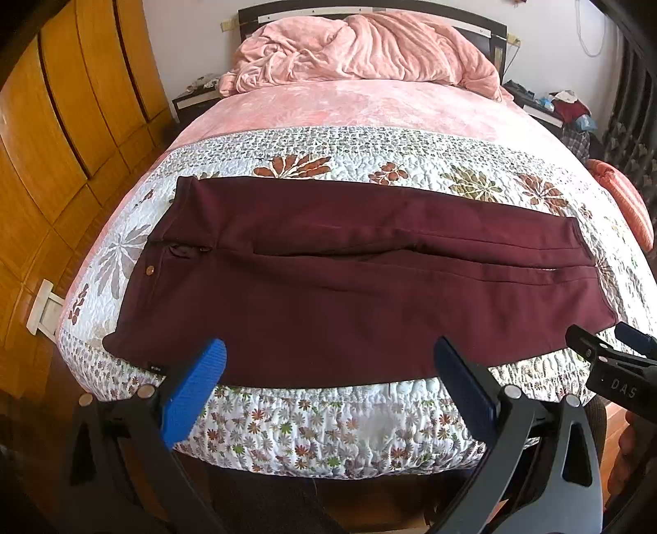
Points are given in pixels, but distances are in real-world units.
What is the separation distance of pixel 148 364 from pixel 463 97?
139.5 cm

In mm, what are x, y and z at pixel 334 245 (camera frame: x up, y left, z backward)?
(33, -6, -333)

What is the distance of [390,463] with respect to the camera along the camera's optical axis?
7.87 inches

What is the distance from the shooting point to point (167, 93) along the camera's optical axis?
4.731 feet

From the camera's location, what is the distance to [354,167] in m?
0.473

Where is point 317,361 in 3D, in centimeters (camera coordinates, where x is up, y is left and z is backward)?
(-9.8, 1.4, -26.4)

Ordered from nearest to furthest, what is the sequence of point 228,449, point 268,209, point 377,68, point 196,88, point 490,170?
point 228,449, point 268,209, point 490,170, point 377,68, point 196,88

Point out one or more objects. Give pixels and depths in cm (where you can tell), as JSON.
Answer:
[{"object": "bunched pink blanket", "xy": [361, 45]}, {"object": "floral quilt", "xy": [329, 423], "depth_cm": 22.6}]

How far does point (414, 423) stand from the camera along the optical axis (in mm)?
218

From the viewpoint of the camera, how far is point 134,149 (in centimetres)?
128.8

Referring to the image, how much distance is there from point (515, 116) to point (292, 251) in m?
1.222

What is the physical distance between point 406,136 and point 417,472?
2.198 ft

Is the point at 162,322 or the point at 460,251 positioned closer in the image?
the point at 162,322

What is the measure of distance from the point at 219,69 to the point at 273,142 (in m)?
1.624

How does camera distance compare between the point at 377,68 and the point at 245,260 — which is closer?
the point at 245,260

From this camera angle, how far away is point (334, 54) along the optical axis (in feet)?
2.761

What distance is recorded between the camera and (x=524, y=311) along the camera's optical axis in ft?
0.908

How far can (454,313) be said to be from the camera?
0.941ft
